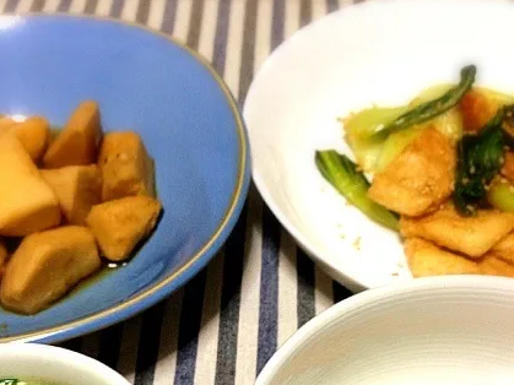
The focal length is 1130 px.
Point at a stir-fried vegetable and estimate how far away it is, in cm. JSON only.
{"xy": [409, 113], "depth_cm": 53.4}
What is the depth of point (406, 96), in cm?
56.4
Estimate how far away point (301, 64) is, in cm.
54.6
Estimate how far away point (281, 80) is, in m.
0.535
